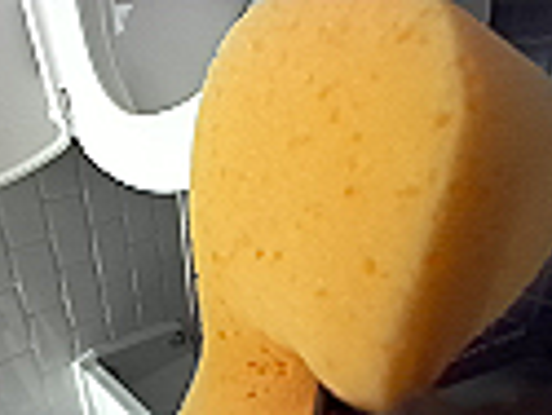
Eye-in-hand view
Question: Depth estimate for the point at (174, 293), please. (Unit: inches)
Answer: 44.1 inches

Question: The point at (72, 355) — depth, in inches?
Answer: 36.8 inches

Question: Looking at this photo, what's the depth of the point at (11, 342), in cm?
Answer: 82.8 centimeters

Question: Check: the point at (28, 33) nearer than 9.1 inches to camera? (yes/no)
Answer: no

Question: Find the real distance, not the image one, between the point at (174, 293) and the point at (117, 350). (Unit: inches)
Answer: 8.2 inches

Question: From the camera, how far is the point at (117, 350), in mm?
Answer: 978 millimeters

